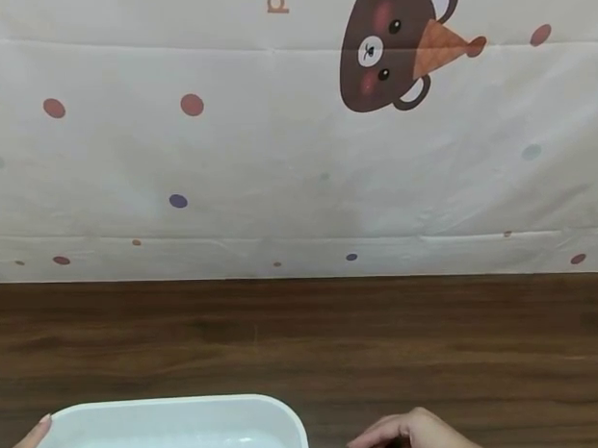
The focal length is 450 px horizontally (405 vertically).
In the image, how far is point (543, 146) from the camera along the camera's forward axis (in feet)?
1.584

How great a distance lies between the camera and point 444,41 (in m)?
0.375

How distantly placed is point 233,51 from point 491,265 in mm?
484

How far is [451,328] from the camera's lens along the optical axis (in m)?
0.572

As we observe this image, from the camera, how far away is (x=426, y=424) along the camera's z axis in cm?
38.1

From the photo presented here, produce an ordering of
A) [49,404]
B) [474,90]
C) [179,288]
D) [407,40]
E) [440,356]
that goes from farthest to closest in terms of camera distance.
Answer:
[179,288], [440,356], [49,404], [474,90], [407,40]

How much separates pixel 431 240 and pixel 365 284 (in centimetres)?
12.4

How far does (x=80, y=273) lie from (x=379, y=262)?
403 millimetres

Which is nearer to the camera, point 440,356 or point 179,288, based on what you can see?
point 440,356

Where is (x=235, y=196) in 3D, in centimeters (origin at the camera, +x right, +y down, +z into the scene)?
(-7.0, -3.3, 48.7)

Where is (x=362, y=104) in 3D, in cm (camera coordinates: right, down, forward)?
(5.7, -12.0, 40.6)

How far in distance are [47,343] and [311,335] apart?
32.2cm

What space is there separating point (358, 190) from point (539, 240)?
28.8cm

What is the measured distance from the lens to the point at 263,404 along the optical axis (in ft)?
1.309

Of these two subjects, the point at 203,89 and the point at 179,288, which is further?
the point at 179,288

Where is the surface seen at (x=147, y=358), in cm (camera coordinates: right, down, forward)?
(-17.8, 17.6, 51.9)

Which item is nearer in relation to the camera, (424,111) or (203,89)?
(203,89)

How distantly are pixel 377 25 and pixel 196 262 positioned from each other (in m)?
0.381

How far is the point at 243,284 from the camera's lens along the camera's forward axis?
25.14 inches

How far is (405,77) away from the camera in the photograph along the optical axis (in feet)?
1.289

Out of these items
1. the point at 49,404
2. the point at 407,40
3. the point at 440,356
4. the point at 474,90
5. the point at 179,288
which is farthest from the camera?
the point at 179,288

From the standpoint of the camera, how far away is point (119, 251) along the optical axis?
553 mm

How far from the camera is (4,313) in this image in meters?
0.563
